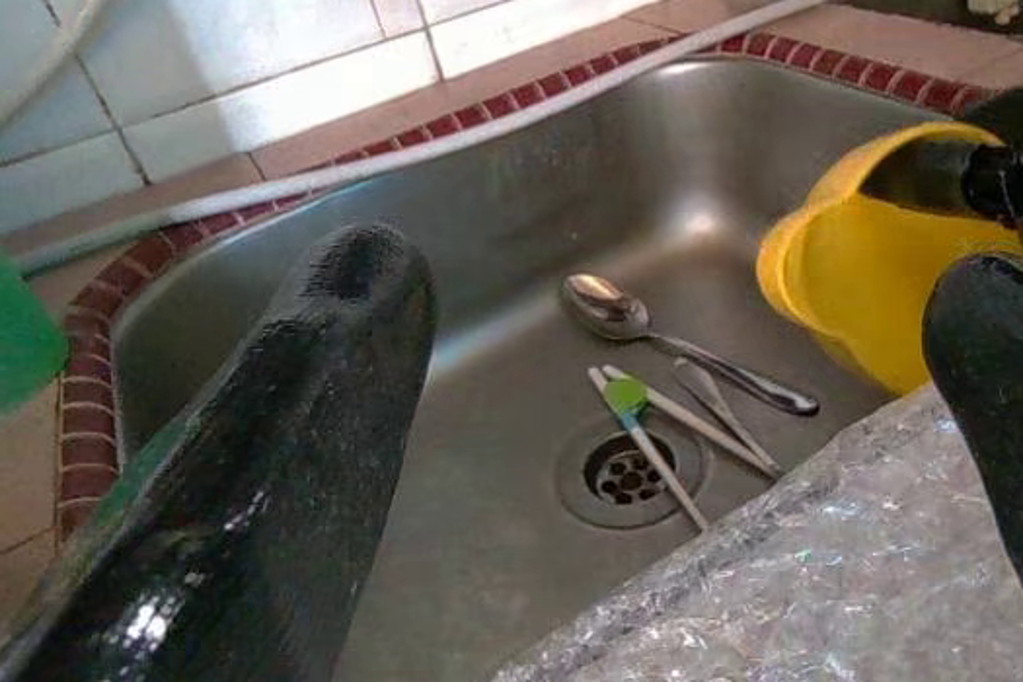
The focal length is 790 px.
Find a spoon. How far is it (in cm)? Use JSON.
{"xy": [614, 314], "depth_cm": 51.5}
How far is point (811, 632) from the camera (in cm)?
15.9
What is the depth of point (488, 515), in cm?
42.0
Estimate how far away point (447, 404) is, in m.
0.49
